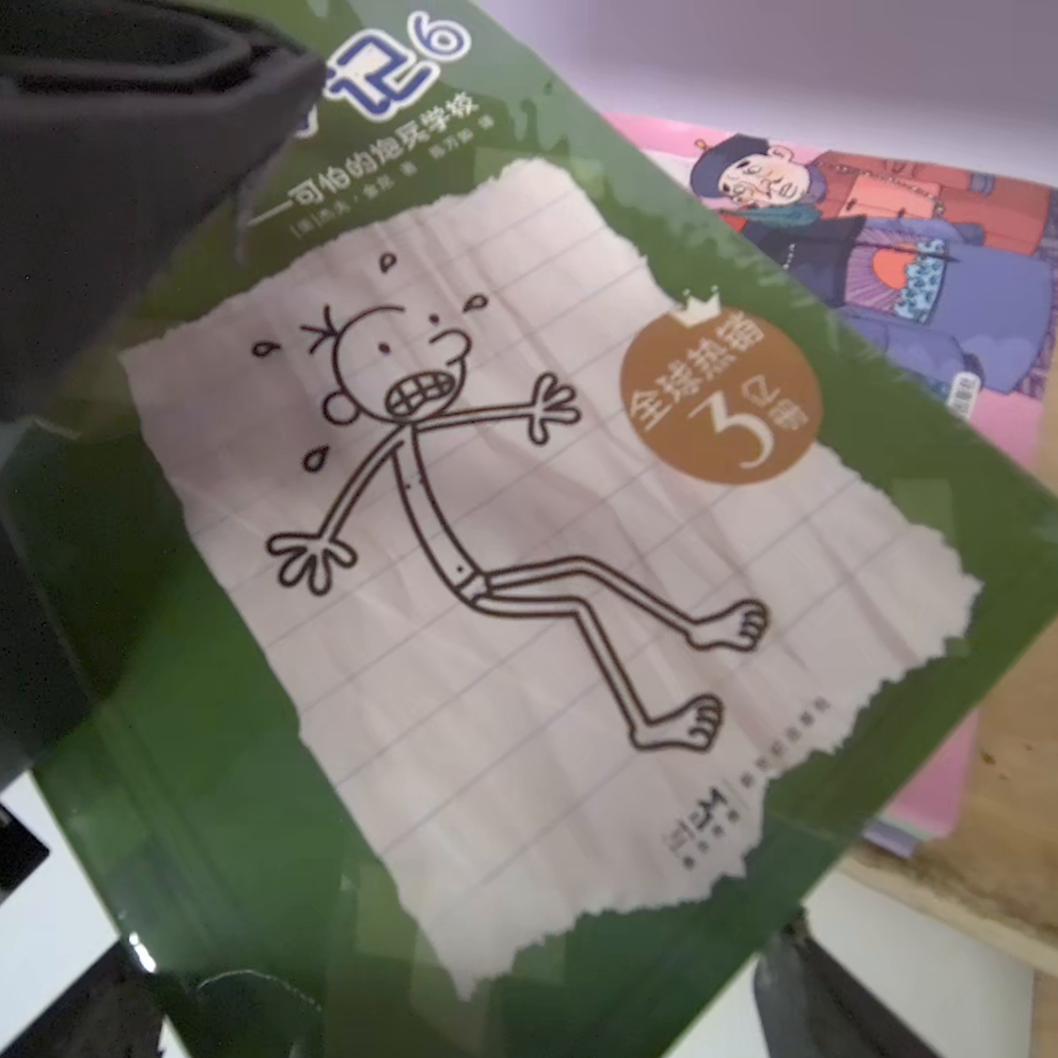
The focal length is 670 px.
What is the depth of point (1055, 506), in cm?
11.1
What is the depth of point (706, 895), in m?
0.09
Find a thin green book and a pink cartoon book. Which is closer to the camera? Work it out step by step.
Thin green book: pixel (540, 577), depth ~ 10.7 cm
Pink cartoon book: pixel (931, 254), depth ~ 16.2 cm
Depths: 10.7 < 16.2
Answer: thin green book
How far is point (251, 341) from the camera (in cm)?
12.2
